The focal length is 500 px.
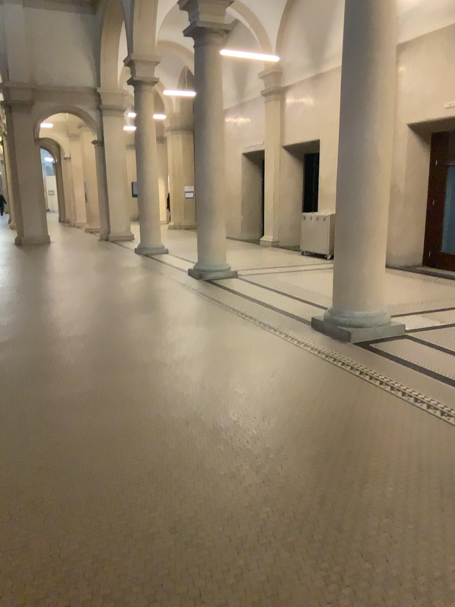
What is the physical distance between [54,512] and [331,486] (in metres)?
1.40

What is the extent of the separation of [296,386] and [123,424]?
1401mm

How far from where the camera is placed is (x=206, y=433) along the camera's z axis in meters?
3.23

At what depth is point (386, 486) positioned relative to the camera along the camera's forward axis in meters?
2.64

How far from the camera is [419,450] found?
118 inches

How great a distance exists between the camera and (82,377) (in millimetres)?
4223

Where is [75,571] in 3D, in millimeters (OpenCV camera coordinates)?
(-620, 1129, 2068)

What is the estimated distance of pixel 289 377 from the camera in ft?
13.8

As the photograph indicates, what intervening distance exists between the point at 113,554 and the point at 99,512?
1.05 ft

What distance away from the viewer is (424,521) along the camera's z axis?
93.1 inches

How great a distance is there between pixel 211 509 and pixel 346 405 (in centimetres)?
152

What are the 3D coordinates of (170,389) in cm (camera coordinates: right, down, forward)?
(-44, 73, 399)

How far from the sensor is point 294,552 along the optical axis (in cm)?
217

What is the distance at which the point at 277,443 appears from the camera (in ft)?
10.2

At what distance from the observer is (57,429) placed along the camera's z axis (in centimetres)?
329

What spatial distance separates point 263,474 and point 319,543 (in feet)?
1.94

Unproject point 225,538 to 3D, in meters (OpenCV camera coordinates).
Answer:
(-0.01, 1.08, 2.26)
